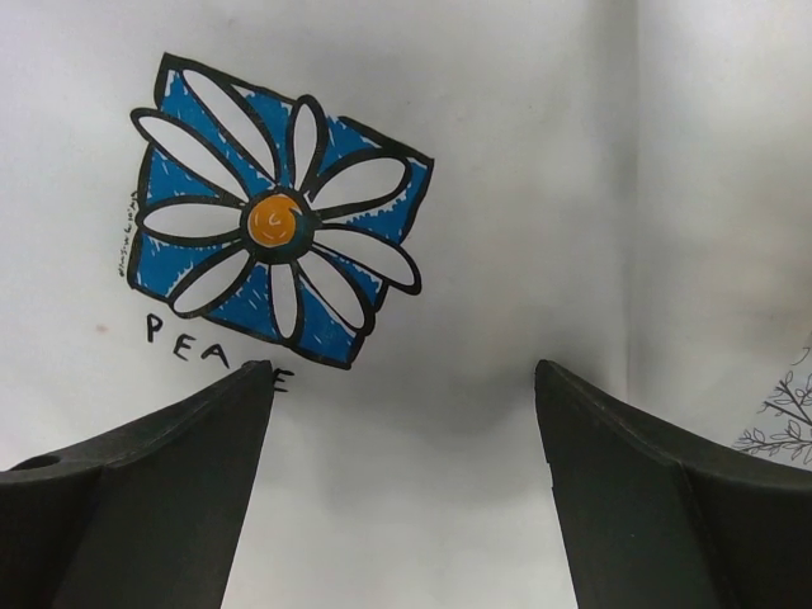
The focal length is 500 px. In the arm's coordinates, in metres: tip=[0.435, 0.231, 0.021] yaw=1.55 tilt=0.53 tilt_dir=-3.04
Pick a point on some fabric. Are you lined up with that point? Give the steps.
Fabric: pixel (604, 222)
Going straight down, the gripper lands at: (403, 366)
Gap right in the picture ≈ 0.053 m
Gap up in the picture ≈ 0.047 m
Picture right, in the arm's axes = (cos(yaw), sin(yaw)) = (cos(1.55), sin(1.55)) = (0.021, 1.000)
Picture up, in the arm's axes = (-sin(yaw), cos(yaw)) = (-1.000, 0.021)
Move = gap right × picture right + gap up × picture up = 0.053 × (0.021, 1.000) + 0.047 × (-1.000, 0.021) = (-0.046, 0.054) m
Target = tip + move = (0.435, 0.231) + (-0.046, 0.054) = (0.389, 0.285) m
Distance to move = √((-0.046)² + 0.054²) = 0.071 m
Lined up (within 0.02 m)? 0.071 ≥ 0.02, so no
